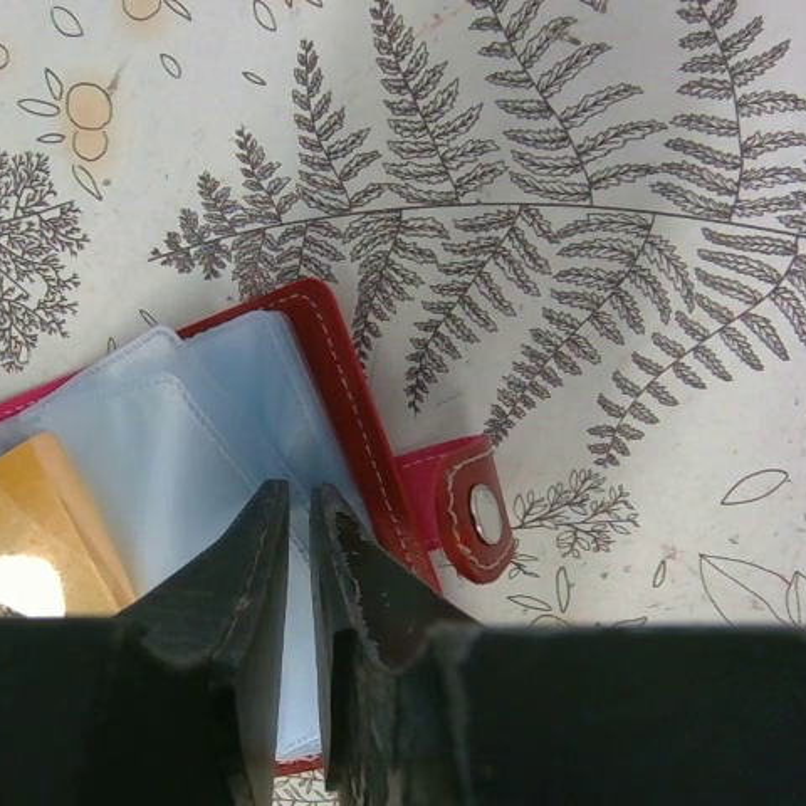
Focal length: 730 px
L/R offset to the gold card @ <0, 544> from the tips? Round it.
7 centimetres left
